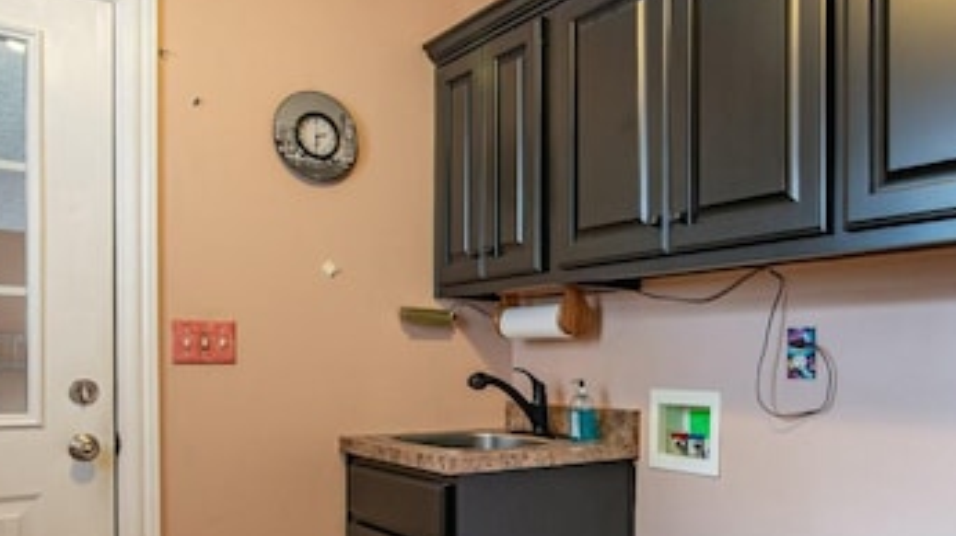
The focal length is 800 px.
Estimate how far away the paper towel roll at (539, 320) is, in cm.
253.3
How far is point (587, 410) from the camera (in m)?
2.467
